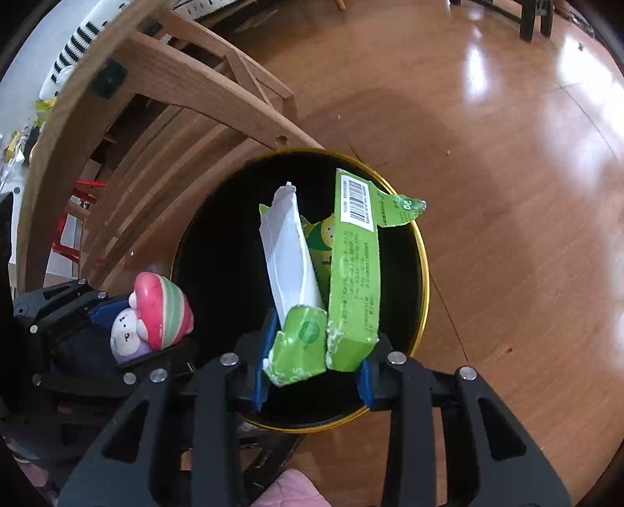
Seen from the camera, the torn green carton at [351, 268] lies at a depth of 90 mm.
Point [373, 390] lies at roughly 66 mm from the camera.
In this image, the depth of point [266, 184] is roughly 233 mm.
The distance from the camera to point [514, 300] is 307 mm.
Of the two, point [326, 153] and point [508, 277], the one nearest the camera is point [326, 153].
The camera sees point [279, 316] at a depth of 98 mm.
